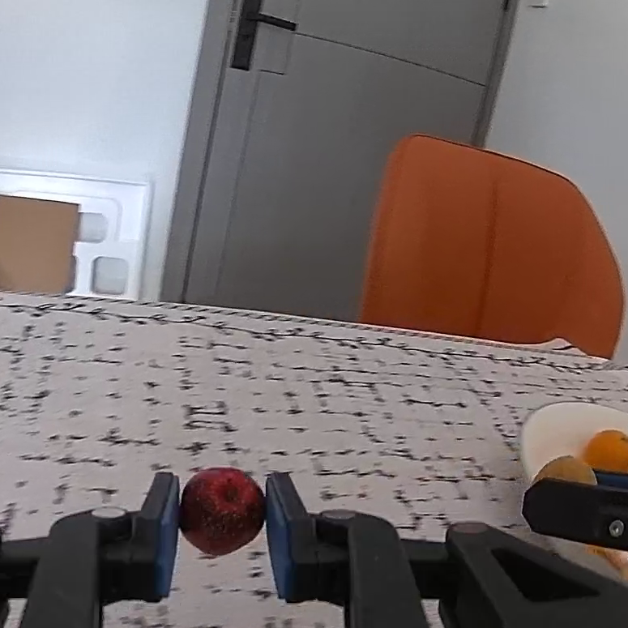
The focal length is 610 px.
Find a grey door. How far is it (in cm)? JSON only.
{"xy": [362, 47], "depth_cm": 149.6}
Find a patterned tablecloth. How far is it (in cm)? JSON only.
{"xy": [232, 387], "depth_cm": 38.8}
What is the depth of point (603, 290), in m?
0.784
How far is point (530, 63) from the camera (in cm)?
142.1
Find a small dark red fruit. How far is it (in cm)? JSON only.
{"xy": [222, 510], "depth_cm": 13.2}
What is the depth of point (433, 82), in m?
1.560
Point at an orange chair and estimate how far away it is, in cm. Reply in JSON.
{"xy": [492, 241], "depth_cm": 80.6}
